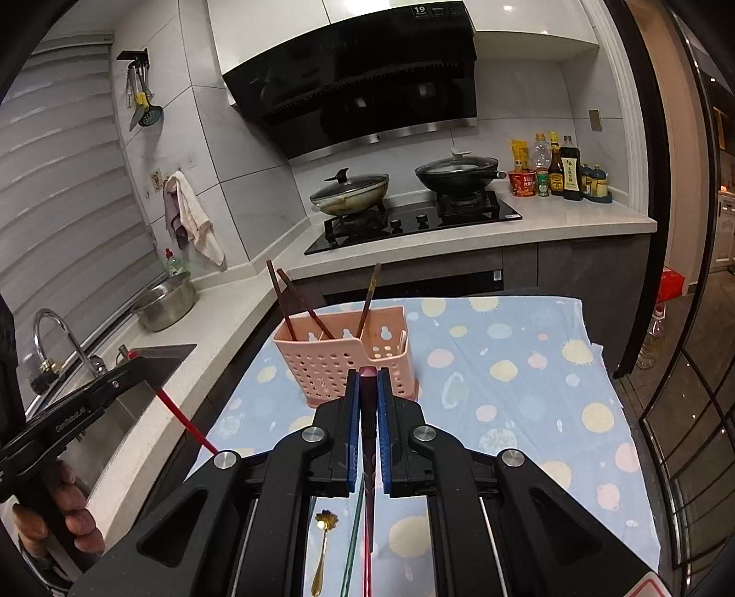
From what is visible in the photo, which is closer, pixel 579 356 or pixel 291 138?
pixel 579 356

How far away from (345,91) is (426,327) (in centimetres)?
92.6

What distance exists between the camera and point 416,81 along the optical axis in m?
0.827

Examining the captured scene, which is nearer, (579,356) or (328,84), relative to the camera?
(579,356)

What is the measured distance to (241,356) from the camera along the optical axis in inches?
25.02

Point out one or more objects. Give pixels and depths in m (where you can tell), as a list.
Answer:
- spoon (324, 547): 0.245 m
- dark red chopstick (369, 459)
- blue dotted cloth (528, 391): 0.363 m

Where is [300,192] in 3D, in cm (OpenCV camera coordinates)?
(-35.2, -59.4, 133.7)

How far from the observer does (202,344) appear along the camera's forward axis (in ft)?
2.026

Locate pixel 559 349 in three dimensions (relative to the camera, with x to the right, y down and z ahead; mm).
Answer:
(327, 69, 407)

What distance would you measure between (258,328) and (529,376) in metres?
0.640

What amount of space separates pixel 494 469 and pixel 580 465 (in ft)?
1.060

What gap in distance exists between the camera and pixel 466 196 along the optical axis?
95.9 centimetres

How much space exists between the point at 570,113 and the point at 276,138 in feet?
4.615

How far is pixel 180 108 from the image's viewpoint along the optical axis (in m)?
0.626

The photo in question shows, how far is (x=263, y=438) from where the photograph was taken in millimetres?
410

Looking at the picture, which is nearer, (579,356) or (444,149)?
(579,356)

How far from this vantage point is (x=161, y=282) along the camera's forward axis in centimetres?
93.1

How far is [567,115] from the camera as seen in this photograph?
2.848 feet
